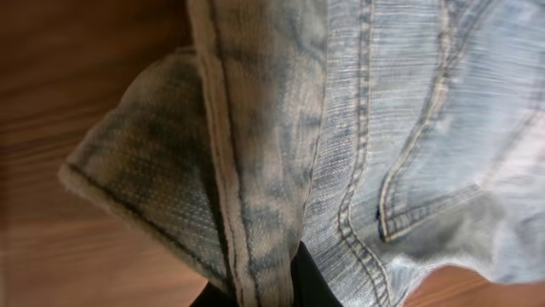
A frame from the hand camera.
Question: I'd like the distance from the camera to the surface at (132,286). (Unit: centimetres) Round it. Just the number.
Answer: 18

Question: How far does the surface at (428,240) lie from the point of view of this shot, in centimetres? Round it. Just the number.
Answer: 23

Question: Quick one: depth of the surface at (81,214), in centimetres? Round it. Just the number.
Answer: 15

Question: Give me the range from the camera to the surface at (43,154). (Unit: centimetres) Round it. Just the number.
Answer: 13

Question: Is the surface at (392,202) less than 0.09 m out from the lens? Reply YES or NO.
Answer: NO

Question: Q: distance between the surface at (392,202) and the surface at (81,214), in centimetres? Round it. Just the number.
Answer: 20

